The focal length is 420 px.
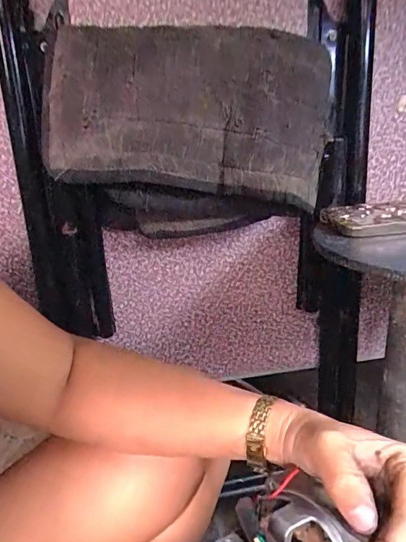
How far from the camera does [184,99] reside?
1.229 ft

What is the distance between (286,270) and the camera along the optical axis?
53.8 centimetres

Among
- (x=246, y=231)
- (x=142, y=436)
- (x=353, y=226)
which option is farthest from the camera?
(x=246, y=231)

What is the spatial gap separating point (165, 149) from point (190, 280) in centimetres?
19.0

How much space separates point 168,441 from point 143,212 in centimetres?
21.3

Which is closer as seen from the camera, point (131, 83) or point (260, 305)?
point (131, 83)

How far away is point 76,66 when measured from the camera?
0.375 m

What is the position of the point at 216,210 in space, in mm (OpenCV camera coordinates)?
(13, -61, 420)

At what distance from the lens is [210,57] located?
37.9 centimetres

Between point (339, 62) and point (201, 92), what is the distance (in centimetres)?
21.7

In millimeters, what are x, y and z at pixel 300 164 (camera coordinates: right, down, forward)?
(89, -96, 380)

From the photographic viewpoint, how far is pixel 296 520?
21.9 centimetres

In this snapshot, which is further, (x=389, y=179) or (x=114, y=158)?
(x=389, y=179)

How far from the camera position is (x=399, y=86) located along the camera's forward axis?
479mm

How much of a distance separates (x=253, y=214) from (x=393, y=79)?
0.238m

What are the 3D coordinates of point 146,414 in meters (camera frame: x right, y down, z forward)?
(-0.045, 0.114, 0.332)

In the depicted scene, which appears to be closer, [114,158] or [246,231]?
[114,158]

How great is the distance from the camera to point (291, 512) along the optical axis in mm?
222

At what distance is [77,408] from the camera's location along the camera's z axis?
34.9 cm

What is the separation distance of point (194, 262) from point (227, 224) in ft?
0.312

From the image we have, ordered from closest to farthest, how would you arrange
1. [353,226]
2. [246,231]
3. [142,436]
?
[142,436] → [353,226] → [246,231]

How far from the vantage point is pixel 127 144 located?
0.359 m

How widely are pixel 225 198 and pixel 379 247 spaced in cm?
14.6
